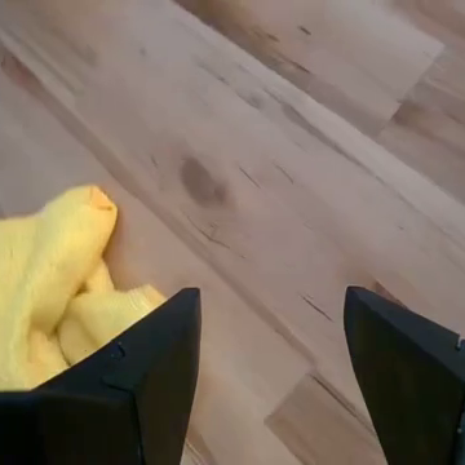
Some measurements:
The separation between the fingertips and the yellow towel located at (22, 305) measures 15.7 cm.
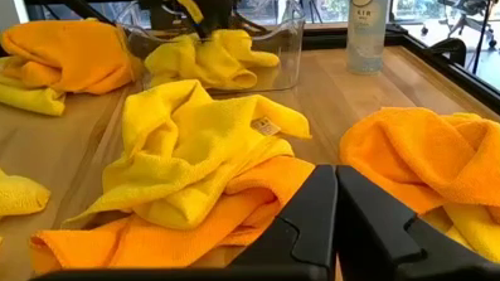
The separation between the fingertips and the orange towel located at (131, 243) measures 24.9 cm.
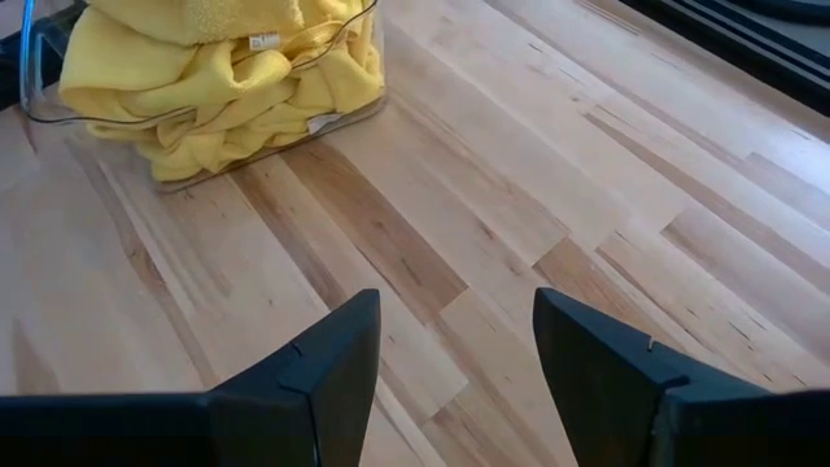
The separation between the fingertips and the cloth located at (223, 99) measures 26.5 cm.
